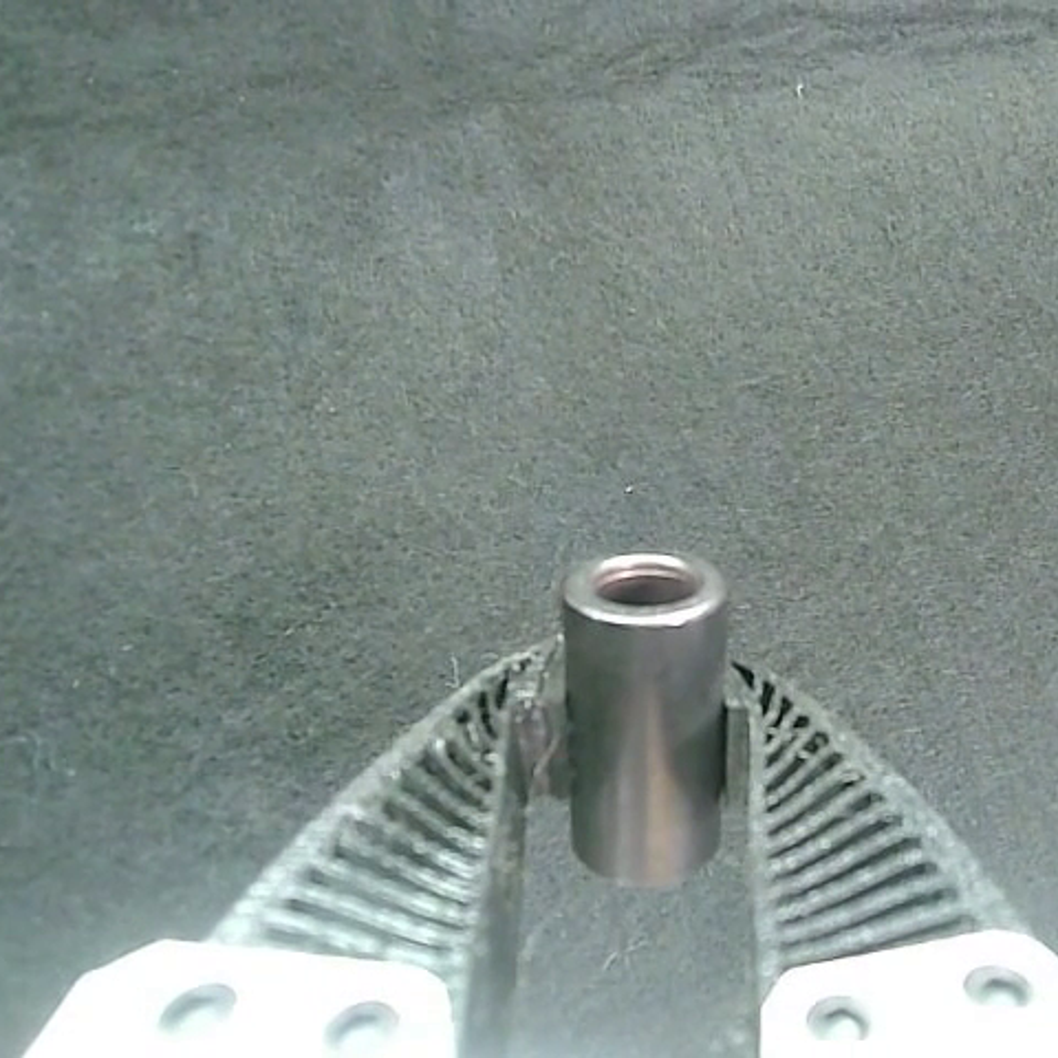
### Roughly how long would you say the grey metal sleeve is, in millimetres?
approx. 41mm

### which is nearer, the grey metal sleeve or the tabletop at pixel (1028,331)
the grey metal sleeve

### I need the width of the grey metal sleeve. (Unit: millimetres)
approx. 19mm

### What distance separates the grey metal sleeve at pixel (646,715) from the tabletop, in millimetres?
approx. 167mm

